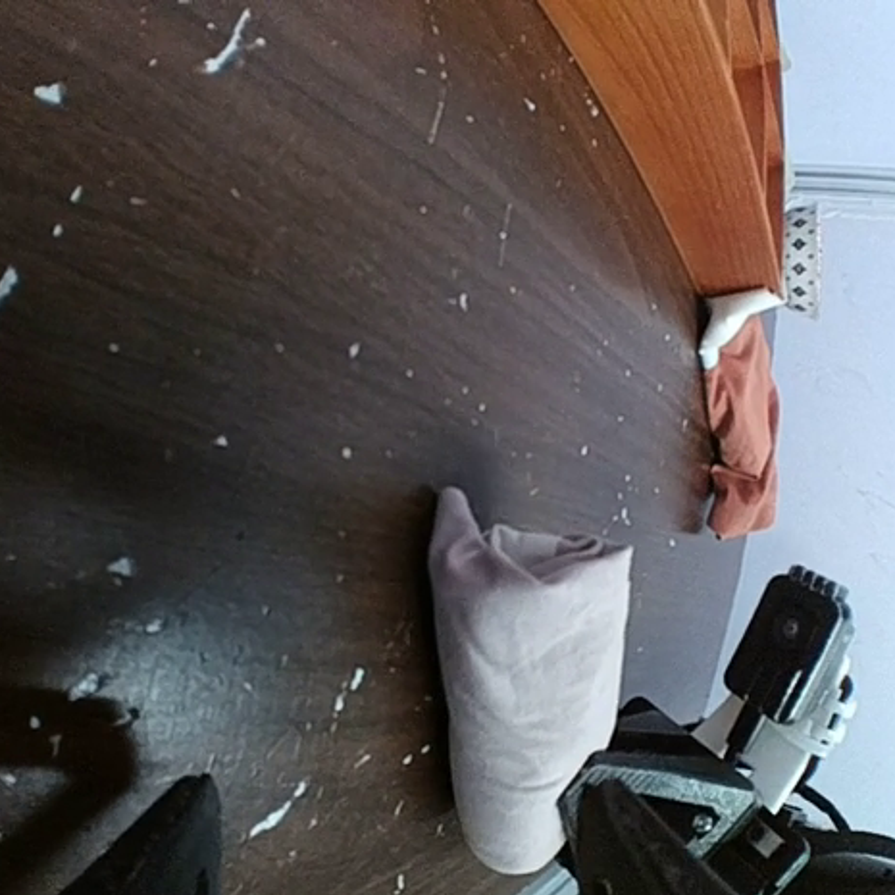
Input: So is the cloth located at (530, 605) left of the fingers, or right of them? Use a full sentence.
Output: For alignment with the cloth located at (530, 605), the direction of travel is right.
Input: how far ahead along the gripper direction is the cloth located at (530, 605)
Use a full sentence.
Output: Looking down the gripper's axis, the fingertips are behind the cloth located at (530, 605) by 5.4 cm.
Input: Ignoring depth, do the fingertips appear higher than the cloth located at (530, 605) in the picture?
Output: No.
